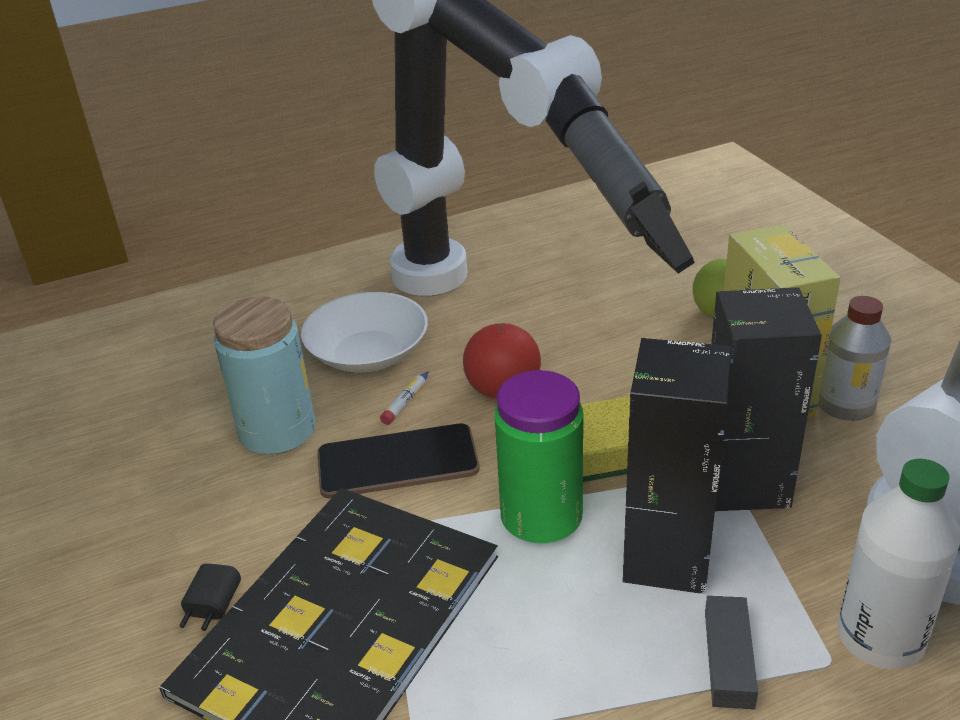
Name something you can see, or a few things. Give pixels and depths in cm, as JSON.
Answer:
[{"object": "plug", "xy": [210, 593], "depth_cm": 84.7}, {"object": "jar", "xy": [264, 374], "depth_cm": 95.1}]

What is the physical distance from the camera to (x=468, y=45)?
3.352ft

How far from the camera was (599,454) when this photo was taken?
94.2 centimetres

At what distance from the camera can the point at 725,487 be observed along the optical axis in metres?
0.899

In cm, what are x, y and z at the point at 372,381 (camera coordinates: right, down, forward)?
(-11.5, 2.3, 110.2)

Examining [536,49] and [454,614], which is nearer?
[454,614]

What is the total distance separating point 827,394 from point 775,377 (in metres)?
0.210

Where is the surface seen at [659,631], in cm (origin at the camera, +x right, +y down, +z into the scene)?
(14.2, 21.5, 81.5)

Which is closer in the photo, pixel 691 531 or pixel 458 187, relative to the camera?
pixel 691 531

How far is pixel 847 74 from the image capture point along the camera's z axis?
3.759m

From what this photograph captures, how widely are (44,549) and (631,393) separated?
0.558m

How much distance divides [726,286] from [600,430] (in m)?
0.200

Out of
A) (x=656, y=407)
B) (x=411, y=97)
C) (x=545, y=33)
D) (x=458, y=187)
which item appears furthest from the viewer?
(x=545, y=33)

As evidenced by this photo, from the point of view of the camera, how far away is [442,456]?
987 mm

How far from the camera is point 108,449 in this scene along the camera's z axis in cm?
103.6

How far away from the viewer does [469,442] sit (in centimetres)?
100.1

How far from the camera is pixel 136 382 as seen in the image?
1.124 metres

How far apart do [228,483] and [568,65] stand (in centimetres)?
52.5
